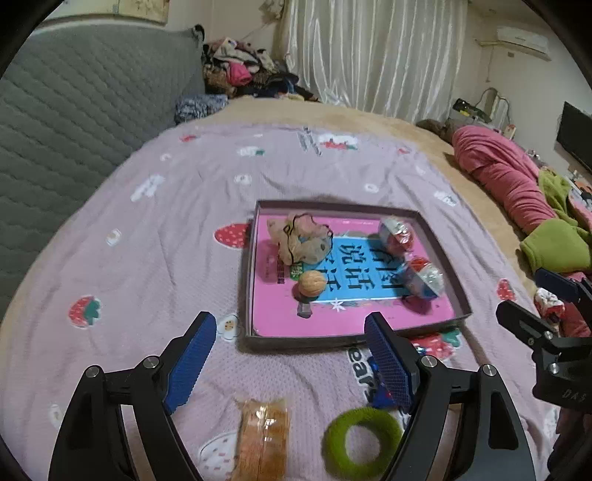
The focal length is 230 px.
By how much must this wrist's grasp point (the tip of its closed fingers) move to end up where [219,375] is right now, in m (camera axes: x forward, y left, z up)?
(0.070, 0.074, -0.089)

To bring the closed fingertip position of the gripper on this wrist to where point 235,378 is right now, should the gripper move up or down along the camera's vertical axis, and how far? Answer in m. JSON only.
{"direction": "down", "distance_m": 0.092}

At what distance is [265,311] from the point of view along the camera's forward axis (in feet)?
0.855

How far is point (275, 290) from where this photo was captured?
0.927 ft

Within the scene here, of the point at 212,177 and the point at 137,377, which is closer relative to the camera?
the point at 137,377

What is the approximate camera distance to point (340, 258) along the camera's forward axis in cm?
32.8

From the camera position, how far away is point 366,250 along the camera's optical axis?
344 millimetres

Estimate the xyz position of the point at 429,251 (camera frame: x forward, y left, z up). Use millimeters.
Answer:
(349, -238, 3)

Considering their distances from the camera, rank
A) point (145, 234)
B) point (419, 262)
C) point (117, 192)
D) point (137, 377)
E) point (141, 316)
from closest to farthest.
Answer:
1. point (137, 377)
2. point (141, 316)
3. point (419, 262)
4. point (145, 234)
5. point (117, 192)

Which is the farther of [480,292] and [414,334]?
[480,292]

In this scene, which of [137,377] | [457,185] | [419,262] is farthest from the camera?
[457,185]

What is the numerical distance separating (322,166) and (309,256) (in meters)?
0.310

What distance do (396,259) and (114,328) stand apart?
16.17 inches

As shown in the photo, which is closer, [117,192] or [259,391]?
[259,391]

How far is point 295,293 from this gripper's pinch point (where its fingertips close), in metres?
0.153

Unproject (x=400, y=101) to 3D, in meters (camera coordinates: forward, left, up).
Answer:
(2.018, -1.268, 1.774)

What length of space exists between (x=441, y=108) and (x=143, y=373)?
11.109ft

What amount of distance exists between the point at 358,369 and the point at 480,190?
84.4 centimetres

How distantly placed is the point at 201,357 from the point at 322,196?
36.6cm

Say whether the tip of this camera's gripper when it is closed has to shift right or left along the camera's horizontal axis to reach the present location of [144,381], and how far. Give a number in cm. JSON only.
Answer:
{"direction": "left", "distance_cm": 5.3}

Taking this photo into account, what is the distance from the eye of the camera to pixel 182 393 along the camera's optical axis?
7.0cm

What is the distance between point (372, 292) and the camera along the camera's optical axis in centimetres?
29.2

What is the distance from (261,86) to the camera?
1335 mm

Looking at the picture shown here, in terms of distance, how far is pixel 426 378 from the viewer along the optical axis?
0.209 ft

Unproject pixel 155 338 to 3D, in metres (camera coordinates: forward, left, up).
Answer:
(0.211, 0.154, -0.095)

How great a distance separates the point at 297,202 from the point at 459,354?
34.1cm

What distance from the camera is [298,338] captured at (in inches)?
8.43
